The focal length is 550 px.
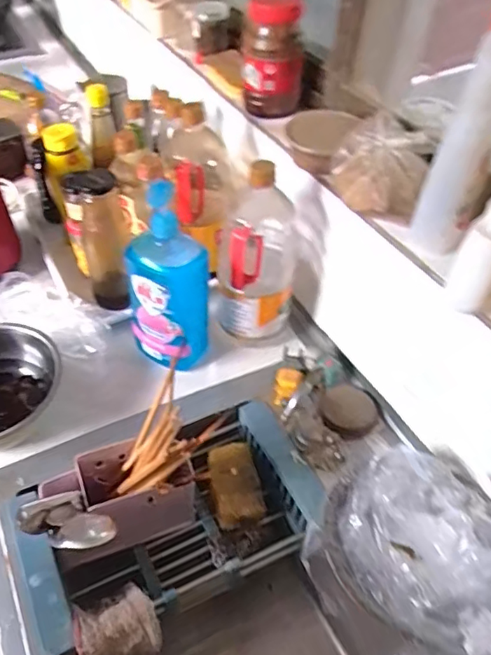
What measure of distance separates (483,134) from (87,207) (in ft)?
1.695

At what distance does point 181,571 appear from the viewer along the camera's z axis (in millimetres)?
714

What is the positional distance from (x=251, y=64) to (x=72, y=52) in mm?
1225

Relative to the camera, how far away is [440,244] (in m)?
0.642

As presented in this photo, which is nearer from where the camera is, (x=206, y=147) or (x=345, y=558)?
(x=345, y=558)

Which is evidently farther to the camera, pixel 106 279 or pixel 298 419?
pixel 106 279

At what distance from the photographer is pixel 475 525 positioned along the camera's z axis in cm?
63.9

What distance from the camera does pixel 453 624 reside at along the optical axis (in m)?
0.554

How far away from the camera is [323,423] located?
755 millimetres

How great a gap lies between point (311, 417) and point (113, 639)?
1.155 feet

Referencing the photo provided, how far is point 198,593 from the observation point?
0.686m

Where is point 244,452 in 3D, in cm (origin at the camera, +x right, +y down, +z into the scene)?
(-0.5, 18.1, 79.8)

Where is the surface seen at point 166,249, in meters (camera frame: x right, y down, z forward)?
(-0.105, -0.103, 0.710)

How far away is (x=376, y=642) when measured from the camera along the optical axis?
2.053 ft

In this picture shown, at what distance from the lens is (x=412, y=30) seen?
813mm

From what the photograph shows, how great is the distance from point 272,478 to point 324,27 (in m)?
0.890

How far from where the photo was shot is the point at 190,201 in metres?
0.869

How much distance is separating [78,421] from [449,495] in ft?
1.611

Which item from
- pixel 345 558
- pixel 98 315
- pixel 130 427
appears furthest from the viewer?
pixel 98 315

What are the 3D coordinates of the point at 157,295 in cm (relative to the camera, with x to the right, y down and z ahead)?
(-11.9, -4.2, 72.6)

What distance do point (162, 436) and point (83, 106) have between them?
668 millimetres

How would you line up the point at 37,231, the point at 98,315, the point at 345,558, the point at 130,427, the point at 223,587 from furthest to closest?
1. the point at 37,231
2. the point at 98,315
3. the point at 130,427
4. the point at 223,587
5. the point at 345,558

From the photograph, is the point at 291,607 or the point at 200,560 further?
the point at 291,607
